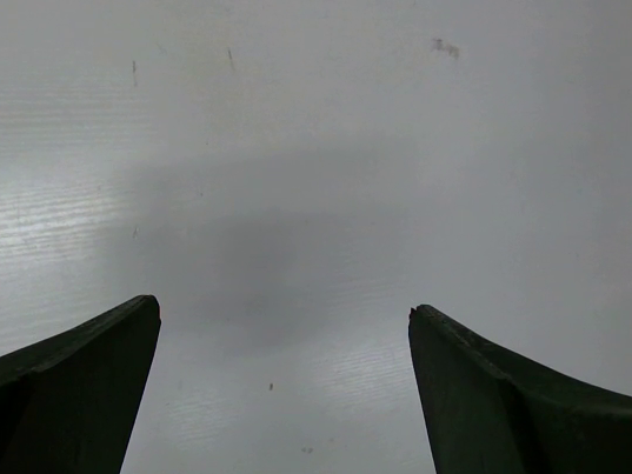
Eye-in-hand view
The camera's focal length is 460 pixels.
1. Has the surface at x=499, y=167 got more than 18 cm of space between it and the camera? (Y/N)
Y
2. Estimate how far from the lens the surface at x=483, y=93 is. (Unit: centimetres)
About 39.3 cm.
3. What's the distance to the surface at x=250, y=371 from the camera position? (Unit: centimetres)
Roughly 33.6 cm.
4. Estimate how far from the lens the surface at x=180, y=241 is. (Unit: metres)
0.313 m from the camera.
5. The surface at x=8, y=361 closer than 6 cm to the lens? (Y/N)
N
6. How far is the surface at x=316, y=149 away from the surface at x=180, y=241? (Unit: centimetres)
That's roughly 11.8 cm.
